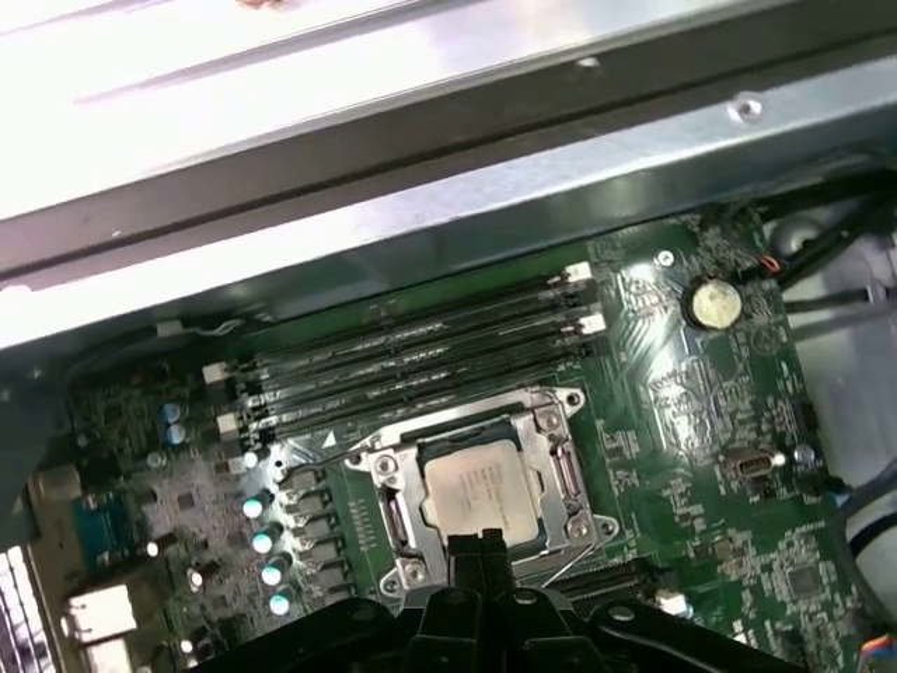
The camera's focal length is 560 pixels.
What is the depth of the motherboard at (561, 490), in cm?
23.5
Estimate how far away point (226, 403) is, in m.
0.216
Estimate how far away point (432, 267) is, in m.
0.204
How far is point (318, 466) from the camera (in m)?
0.232
